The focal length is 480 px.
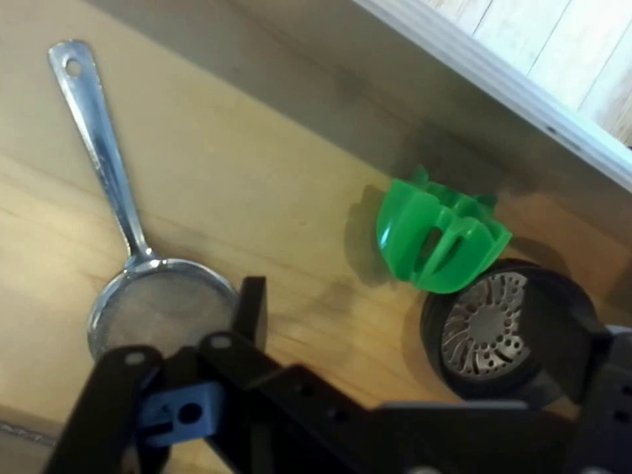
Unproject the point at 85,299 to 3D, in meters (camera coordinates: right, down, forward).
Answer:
(-0.111, 0.030, 0.229)

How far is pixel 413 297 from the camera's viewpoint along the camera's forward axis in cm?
27.8

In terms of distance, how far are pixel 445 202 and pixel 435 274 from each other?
3.5cm

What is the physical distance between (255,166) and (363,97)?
6.3 centimetres

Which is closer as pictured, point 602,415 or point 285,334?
point 602,415

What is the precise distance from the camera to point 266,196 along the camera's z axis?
24.1cm

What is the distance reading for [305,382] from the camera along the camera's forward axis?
0.09 m

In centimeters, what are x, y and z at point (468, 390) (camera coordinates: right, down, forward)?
(8.8, 8.9, 28.2)

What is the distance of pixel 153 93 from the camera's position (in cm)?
21.5

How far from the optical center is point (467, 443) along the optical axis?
87 mm

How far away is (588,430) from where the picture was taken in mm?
81

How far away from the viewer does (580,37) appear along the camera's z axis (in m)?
0.94

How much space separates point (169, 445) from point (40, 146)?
15.6 cm

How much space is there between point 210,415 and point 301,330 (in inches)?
5.93

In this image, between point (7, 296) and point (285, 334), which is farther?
point (285, 334)

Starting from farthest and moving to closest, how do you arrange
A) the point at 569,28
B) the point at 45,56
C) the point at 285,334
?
the point at 569,28, the point at 285,334, the point at 45,56

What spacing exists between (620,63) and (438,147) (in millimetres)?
941

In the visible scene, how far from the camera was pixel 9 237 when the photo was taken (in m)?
0.21

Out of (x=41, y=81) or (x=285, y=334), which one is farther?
(x=285, y=334)

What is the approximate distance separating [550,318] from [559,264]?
17.3 cm

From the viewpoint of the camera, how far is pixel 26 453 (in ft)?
0.78

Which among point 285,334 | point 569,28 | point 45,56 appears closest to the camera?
point 45,56

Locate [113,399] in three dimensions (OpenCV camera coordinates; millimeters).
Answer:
(-39, 32, 93)
